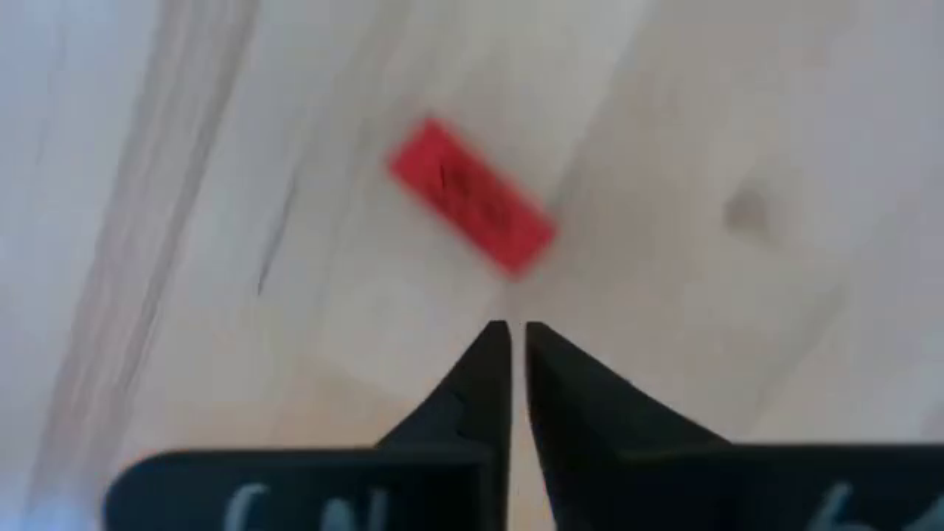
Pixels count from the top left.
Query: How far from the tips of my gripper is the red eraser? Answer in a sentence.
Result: Right now, the red eraser is 5.3 centimetres from the gripper tips.
